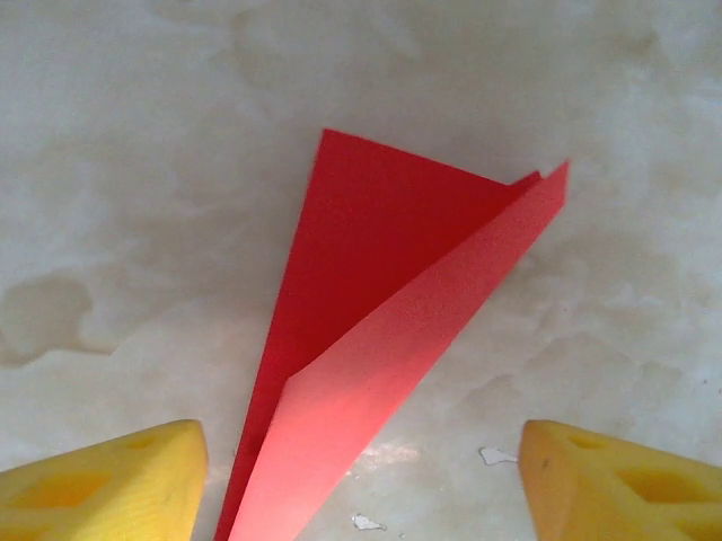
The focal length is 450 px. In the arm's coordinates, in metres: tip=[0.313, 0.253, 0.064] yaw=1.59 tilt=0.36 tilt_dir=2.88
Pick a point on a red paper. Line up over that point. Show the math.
Red paper: at (407, 239)
Where the gripper would land: (347, 372)
Offset right in the picture ≈ 0.020 m
Offset up in the picture ≈ 0.042 m
Picture right, in the arm's axes = (cos(yaw), sin(yaw)) = (cos(1.59), sin(1.59)) = (-0.019, 1.000)
Picture up, in the arm's axes = (-sin(yaw), cos(yaw)) = (-1.000, -0.019)
Move = offset right × picture right + offset up × picture up = 0.020 × (-0.019, 1.000) + 0.042 × (-1.000, -0.019) = (-0.042, 0.019) m
Target = tip + move = (0.313, 0.253) + (-0.042, 0.019) = (0.271, 0.272) m
Length of the move = √((-0.042)² + 0.019²) = 0.046 m
Lined up to begin with (within 0.02 m)? 0.046 ≥ 0.02, so no
